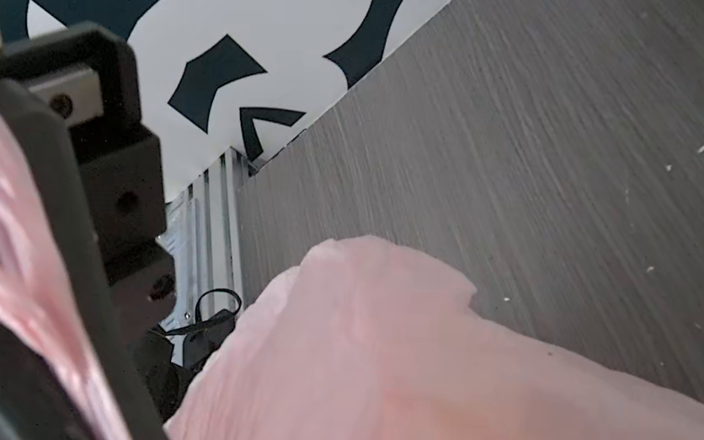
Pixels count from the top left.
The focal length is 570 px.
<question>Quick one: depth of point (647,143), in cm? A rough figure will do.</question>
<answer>38</answer>
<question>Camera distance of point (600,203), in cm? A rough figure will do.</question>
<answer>38</answer>
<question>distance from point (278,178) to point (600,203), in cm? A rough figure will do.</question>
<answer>32</answer>
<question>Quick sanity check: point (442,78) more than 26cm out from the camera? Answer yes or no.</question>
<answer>Yes</answer>
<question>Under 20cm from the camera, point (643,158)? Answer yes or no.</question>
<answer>No</answer>
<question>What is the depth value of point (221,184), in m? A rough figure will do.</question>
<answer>0.66</answer>
